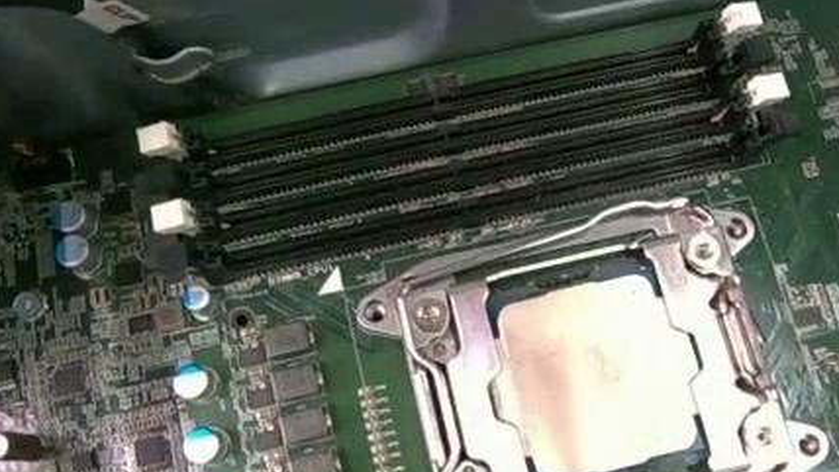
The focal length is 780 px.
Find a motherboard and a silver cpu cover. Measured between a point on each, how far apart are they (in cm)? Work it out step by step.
Motherboard: pixel (291, 353), depth ≈ 18.4 cm
Silver cpu cover: pixel (561, 378), depth ≈ 18.1 cm
Offset in the image plane ≈ 6.4 cm
Depth offset = 18.4 − 18.1 = 0.3 cm
Distance = √(offset in the image plane² + depth offset²) = √(6.4² + 0.3²) = 6.4 cm
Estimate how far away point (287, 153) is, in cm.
20.0
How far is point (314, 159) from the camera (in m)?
0.197
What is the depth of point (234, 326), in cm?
18.9
